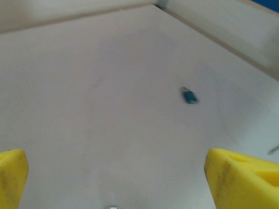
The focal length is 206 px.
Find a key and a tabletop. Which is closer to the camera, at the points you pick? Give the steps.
Key: pixel (188, 96), depth ≈ 41.0 cm
Tabletop: pixel (75, 94), depth ≈ 36.5 cm
Depths: 36.5 < 41.0
Answer: tabletop
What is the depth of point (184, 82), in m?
0.45
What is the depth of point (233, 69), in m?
0.54
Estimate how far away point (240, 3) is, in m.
0.61
